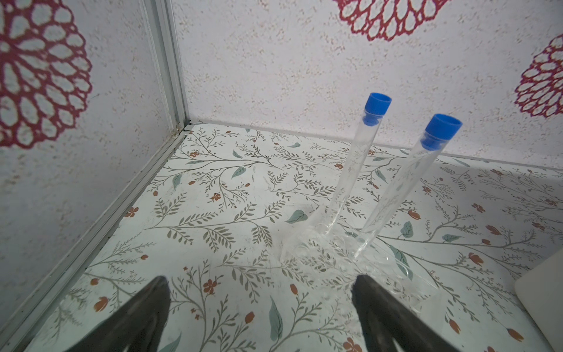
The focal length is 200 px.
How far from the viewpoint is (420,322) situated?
0.063 metres

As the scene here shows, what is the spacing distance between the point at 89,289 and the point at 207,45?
1.300 ft

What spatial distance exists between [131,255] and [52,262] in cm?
12.0

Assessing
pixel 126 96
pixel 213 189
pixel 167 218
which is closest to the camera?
pixel 167 218

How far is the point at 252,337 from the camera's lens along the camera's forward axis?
0.171 meters

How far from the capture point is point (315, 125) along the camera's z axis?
0.457m

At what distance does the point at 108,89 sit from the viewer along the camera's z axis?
0.953 ft

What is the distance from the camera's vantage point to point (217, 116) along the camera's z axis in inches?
18.60

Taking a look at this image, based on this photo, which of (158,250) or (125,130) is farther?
(125,130)

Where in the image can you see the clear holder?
(320, 253)

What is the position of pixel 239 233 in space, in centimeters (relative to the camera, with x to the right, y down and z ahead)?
(-3.1, 6.8, 24.3)

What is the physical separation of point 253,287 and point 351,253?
0.400ft

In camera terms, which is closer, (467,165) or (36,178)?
(36,178)

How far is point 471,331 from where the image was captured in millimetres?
186

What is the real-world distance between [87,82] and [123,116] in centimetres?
7.0

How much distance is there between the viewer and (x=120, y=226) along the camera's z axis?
0.238 meters

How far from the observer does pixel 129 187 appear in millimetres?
344

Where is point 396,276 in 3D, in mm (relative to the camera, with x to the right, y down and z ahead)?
(147, 106, 219)
